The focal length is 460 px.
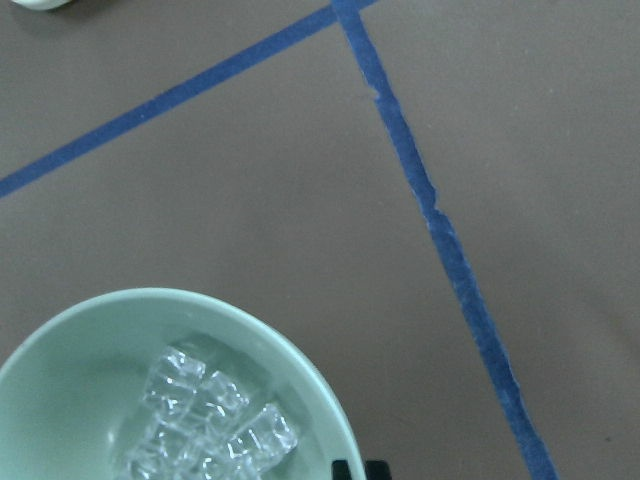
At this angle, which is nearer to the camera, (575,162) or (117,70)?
(575,162)

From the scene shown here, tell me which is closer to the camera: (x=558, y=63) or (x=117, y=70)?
(x=558, y=63)

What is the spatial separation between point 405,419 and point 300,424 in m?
0.044

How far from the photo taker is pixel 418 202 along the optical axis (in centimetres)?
20.1

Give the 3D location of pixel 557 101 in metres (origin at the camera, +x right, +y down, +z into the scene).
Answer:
(0.098, -0.057, 0.191)

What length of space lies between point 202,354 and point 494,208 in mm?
136

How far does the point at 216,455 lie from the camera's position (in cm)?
19.0

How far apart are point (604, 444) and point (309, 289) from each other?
0.431 ft

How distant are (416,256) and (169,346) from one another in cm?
11.0

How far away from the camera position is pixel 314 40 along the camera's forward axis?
0.218 m

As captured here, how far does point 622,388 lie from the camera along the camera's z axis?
17.7 centimetres

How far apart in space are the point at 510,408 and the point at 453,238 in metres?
0.072

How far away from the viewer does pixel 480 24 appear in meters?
0.201

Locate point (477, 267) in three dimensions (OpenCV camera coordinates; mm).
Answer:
(65, 12, 193)

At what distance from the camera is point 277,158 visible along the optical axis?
0.715 ft

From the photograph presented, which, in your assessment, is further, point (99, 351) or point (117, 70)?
point (117, 70)

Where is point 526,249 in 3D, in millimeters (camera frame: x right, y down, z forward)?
(84, 4, 189)

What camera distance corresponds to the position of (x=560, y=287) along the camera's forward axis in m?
0.185

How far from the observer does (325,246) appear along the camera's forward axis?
20.9cm

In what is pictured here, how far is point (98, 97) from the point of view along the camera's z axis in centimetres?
24.4

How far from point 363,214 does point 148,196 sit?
0.109m
